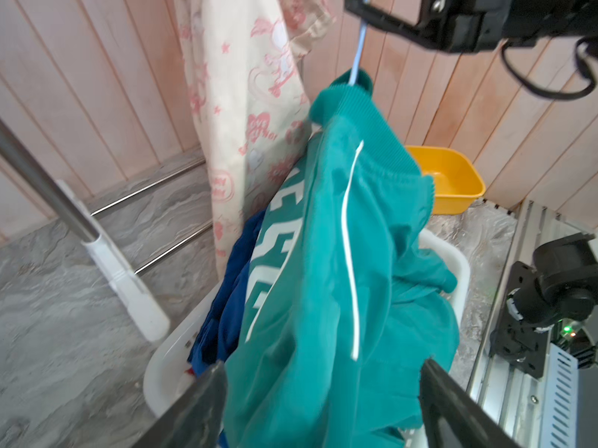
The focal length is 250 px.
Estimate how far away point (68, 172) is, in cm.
47.5
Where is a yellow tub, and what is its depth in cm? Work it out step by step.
Position in the image: (447, 174)
Edge pixels: (437, 147), (463, 211)
Size in pixels = √((463 - 437)² + (211 - 147)²) = 69 px
Actual size ≈ 16.5 cm
Depth = focal length · actual size / size in pixels = 250 · 16.5 / 69 = 59.8 cm
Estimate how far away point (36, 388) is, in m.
0.308
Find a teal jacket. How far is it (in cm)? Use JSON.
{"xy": [319, 252], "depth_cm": 13.4}
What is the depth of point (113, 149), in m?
0.514
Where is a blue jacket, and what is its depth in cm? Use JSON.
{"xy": [233, 310], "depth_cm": 26.1}
